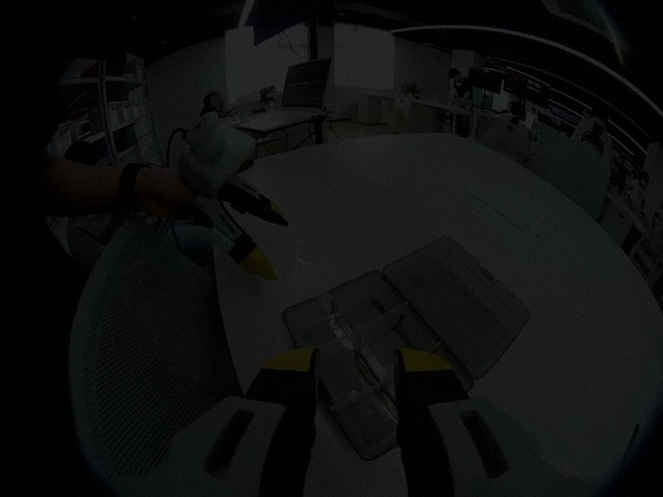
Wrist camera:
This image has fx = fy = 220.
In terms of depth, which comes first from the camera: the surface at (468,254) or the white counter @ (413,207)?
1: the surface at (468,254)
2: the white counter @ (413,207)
1
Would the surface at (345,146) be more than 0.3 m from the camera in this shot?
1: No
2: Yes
2
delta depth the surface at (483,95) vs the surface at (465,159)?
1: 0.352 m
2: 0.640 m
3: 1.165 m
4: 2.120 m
4
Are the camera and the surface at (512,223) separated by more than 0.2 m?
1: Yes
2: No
1
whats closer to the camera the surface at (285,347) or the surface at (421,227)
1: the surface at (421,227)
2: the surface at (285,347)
2
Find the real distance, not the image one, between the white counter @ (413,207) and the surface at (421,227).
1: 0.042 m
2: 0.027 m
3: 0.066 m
3
